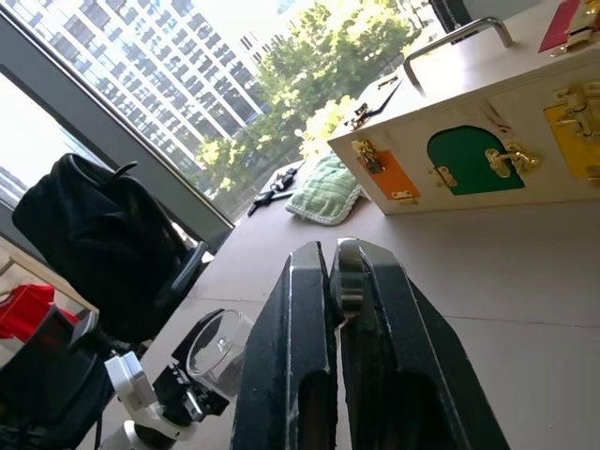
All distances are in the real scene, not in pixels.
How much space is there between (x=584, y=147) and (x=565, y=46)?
72 millimetres

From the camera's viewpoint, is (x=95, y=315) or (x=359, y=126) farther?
(x=95, y=315)

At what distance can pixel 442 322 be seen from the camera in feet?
0.225

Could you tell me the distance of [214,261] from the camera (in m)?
0.787

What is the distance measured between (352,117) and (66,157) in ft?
2.530

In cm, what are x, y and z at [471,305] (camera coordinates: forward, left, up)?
(30.9, -14.6, -6.2)

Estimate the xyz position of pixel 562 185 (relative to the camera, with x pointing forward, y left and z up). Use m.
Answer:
(0.295, -0.214, 0.037)

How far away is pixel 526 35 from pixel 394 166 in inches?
6.09

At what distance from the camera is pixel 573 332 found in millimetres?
248

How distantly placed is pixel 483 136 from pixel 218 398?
1.050 feet

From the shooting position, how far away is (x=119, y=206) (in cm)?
92.0

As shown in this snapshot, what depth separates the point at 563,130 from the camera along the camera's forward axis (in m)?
0.263

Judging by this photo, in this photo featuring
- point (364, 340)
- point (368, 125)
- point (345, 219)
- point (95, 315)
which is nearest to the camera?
point (364, 340)

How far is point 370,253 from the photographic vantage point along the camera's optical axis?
85 millimetres

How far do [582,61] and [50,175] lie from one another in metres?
1.016

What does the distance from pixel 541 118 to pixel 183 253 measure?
0.868 meters

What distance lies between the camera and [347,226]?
0.517 m

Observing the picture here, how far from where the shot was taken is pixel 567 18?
10.37 inches

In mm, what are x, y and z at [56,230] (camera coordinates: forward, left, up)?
(880, 571, 1)

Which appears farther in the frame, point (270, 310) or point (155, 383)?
point (155, 383)

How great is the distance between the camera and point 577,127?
0.256m

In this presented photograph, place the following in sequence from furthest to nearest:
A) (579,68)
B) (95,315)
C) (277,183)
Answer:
(95,315)
(277,183)
(579,68)

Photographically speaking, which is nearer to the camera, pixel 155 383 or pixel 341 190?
pixel 155 383
